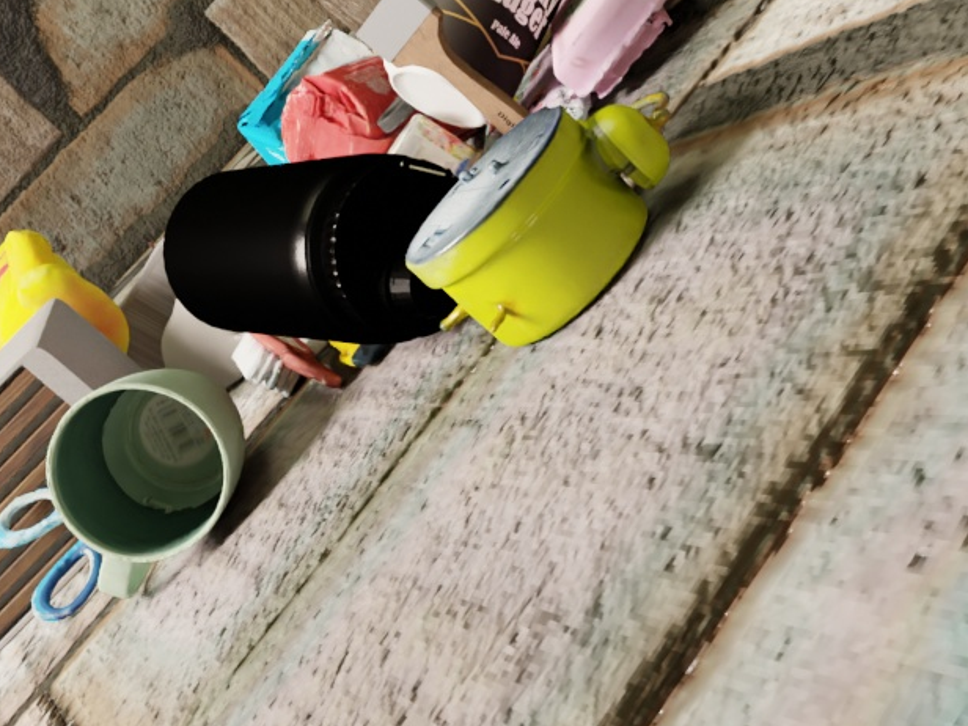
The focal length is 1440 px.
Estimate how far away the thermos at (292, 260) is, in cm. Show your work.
Edge pixels: (180, 301), (454, 301)
Real span across the line of sight ≈ 12.9 cm
Apparent span = 454 - 180 = 274 px
Distance from the camera = focal length * real span / apparent span = 1440 * 12.9 / 274 = 67.8 cm
